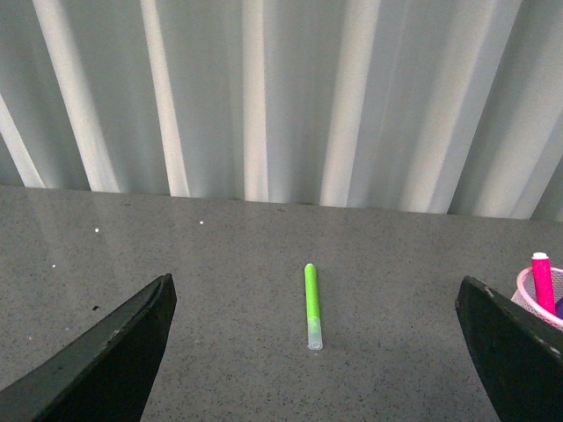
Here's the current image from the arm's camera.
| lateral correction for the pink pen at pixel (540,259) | right |
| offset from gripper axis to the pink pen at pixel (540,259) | right 10.5 in; down 6.1 in |
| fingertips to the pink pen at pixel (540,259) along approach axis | 8.6 in |
